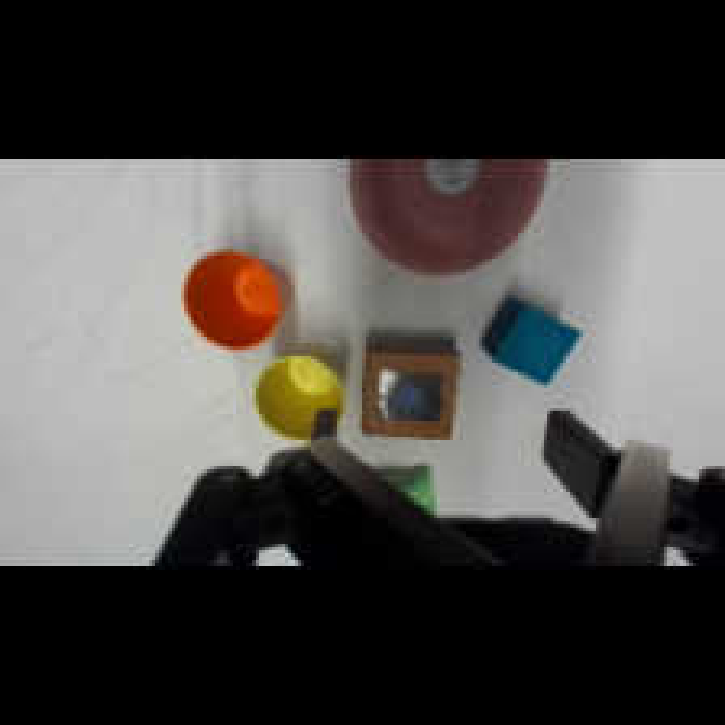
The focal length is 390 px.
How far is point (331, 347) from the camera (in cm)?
40.2
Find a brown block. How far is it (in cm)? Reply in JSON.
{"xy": [445, 367], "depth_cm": 36.2}
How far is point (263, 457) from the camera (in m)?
0.44
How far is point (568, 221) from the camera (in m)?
0.36
